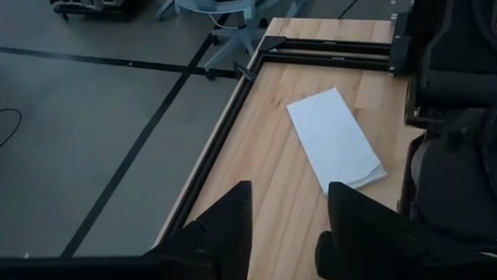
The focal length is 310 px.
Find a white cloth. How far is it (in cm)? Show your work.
Location: (343, 160)
Endpoints: (306, 154), (361, 129)
Size in pixels = √((361 - 306)² + (154 - 129)²) = 60 px
Physical size ≈ 11.9 cm
Distance = focal length · physical size / size in pixels = 310 · 11.9 / 60 = 61.5 cm
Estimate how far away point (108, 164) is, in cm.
185.8
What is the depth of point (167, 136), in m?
1.891
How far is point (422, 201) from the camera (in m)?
0.189
